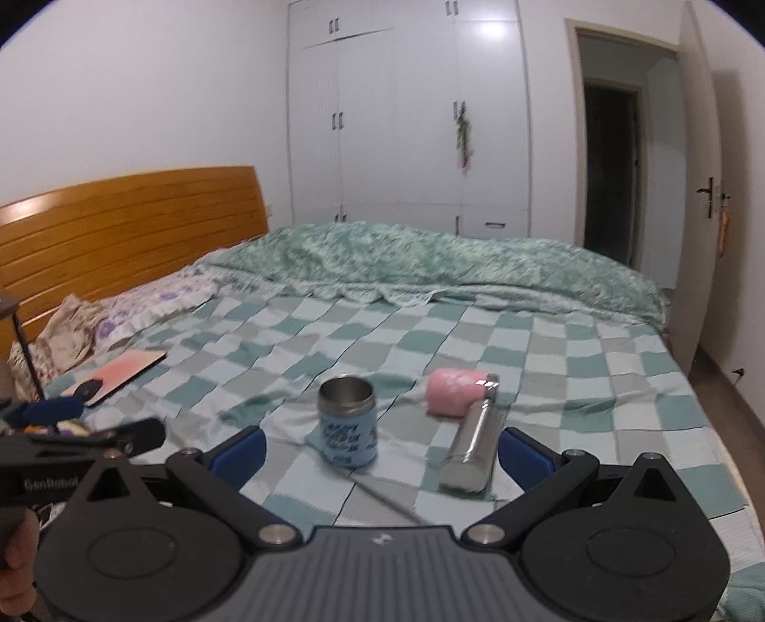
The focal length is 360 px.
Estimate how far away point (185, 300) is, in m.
1.133
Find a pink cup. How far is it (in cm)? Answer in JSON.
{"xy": [453, 389], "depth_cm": 55.1}
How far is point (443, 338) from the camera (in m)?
0.844
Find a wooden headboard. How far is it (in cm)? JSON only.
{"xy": [94, 240], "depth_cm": 106.1}
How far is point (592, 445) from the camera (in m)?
0.474
